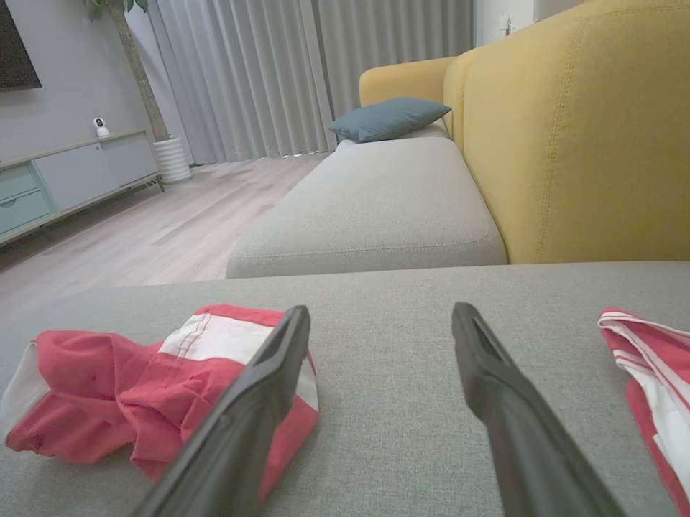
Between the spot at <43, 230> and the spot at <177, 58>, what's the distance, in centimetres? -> 224.1 centimetres.
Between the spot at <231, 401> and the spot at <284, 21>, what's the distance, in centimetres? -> 399.8 centimetres.
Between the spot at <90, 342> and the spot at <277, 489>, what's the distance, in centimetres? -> 15.1 centimetres.
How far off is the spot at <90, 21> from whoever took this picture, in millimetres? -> 2951 millimetres.
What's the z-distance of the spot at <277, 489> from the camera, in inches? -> 8.8 inches.
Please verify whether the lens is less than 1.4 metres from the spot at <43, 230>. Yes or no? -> No.
